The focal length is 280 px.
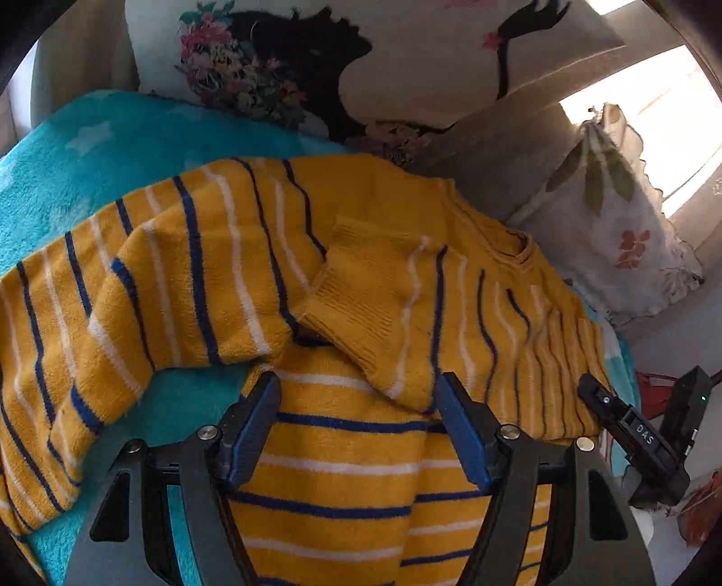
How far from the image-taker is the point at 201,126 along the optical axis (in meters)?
0.17

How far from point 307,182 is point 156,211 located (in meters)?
0.10

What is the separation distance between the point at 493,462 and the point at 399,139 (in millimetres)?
247

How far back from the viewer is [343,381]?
122mm

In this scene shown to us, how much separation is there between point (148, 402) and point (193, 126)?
0.21 metres

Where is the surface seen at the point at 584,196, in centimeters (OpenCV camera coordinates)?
(25.3, -11.9, 21.7)

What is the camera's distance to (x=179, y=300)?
92 mm

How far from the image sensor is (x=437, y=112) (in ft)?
0.58

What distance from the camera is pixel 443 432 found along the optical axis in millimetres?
141

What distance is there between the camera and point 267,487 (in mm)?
92

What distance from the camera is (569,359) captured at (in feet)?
0.73

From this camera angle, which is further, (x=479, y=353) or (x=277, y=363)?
(x=479, y=353)

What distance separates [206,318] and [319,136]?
0.19 metres

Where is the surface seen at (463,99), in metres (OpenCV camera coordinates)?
(0.080, -0.154, 0.157)

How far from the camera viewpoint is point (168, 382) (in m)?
0.10

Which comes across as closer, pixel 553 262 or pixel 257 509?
pixel 257 509

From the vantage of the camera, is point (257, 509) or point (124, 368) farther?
point (257, 509)
